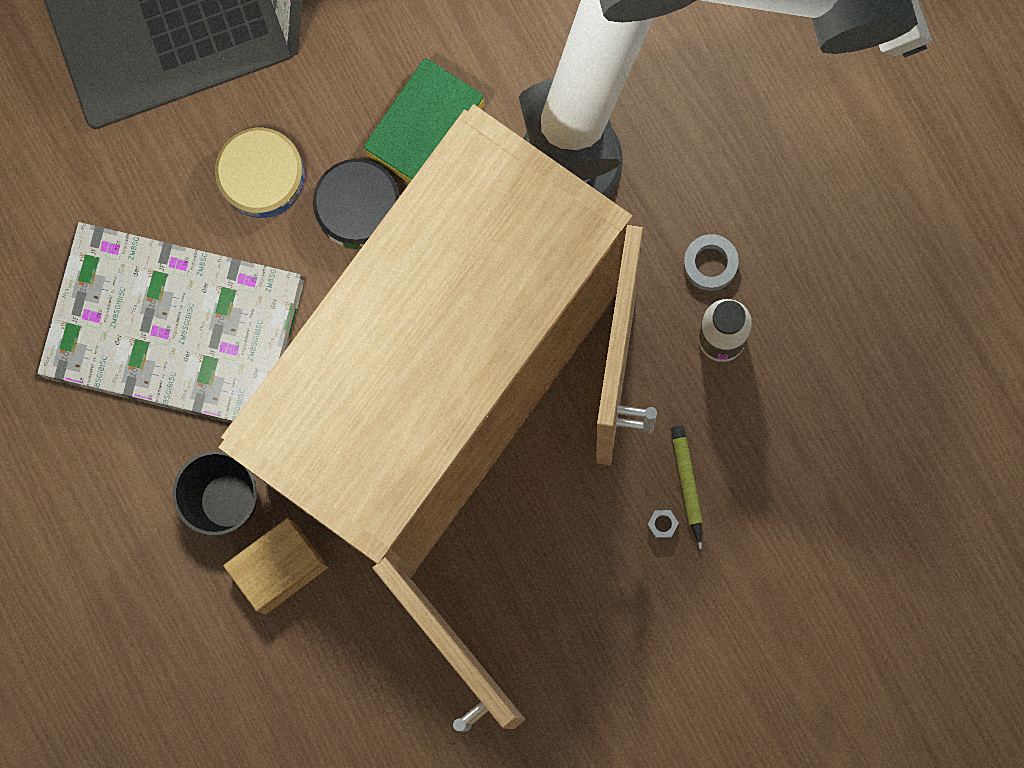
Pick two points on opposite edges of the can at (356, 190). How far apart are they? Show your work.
Real size ≈ 8.5 cm
Edge pixels: (325, 234), (377, 164)
Size in pixels = sqrt((377 - 325)^2 + (234 - 164)^2) = 87 px
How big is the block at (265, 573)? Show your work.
Real size ≈ 7.7 cm
Edge pixels: (242, 591), (308, 542)
Size in pixels = sqrt((308 - 242)^2 + (591 - 542)^2) = 82 px
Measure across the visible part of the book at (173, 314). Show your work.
Real size ≈ 15.5 cm
Edge pixels: (152, 403), (190, 248)
Size in pixels = sqrt((190 - 152)^2 + (403 - 248)^2) = 160 px
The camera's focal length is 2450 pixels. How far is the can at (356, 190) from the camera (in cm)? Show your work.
Depth = focal length * real size / size in pixels = 2450 * 8.5 / 87 = 239.4 cm
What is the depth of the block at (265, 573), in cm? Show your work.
Depth = focal length * real size / size in pixels = 2450 * 7.7 / 82 = 230.1 cm
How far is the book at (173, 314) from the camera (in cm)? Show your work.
Depth = focal length * real size / size in pixels = 2450 * 15.5 / 160 = 237.3 cm
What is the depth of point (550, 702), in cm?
233.6
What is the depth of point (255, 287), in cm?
236.9
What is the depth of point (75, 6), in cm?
243.6
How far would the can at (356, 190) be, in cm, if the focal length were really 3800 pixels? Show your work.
Depth = focal length * real size / size in pixels = 3800 * 8.5 / 87 = 371.3 cm
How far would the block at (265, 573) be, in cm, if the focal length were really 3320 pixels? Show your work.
Depth = focal length * real size / size in pixels = 3320 * 7.7 / 82 = 311.8 cm
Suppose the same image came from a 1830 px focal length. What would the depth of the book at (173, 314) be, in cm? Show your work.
Depth = focal length * real size / size in pixels = 1830 * 15.5 / 160 = 177.3 cm
